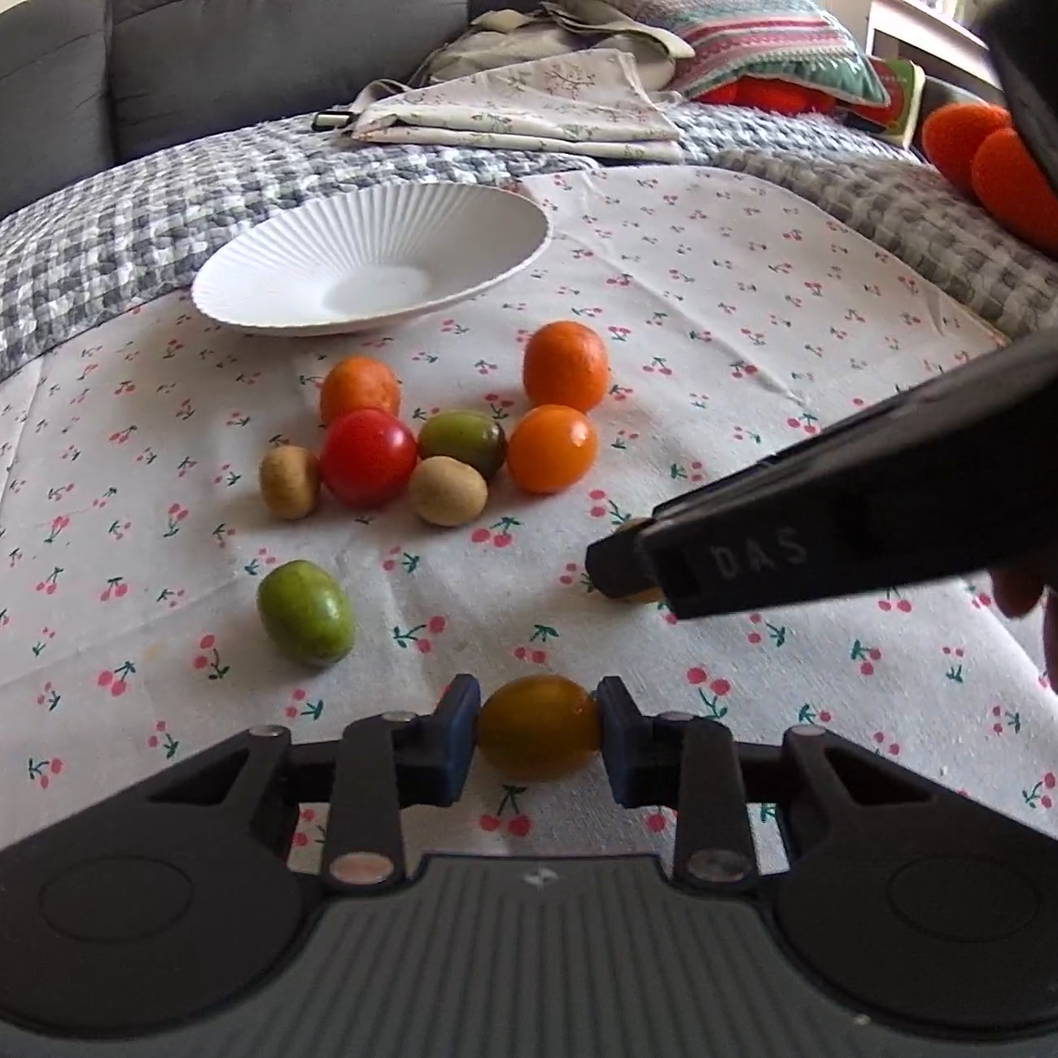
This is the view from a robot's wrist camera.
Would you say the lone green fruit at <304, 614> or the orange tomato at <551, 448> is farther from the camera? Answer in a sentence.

Looking at the lone green fruit at <304, 614> and the orange tomato at <551, 448>, the one further back is the orange tomato.

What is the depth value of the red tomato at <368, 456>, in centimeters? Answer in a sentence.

In this image, the depth of the red tomato at <368, 456> is roughly 21.8 centimeters.

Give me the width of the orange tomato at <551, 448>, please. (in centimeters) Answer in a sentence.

The width across the orange tomato at <551, 448> works out to 3.8 centimeters.

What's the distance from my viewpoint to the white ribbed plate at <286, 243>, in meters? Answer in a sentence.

Relative to the camera, the white ribbed plate at <286, 243> sits at a depth of 0.350 meters.

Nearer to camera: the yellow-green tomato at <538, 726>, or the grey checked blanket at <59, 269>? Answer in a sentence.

Of the yellow-green tomato at <538, 726> and the grey checked blanket at <59, 269>, the lower depth value goes to the yellow-green tomato.

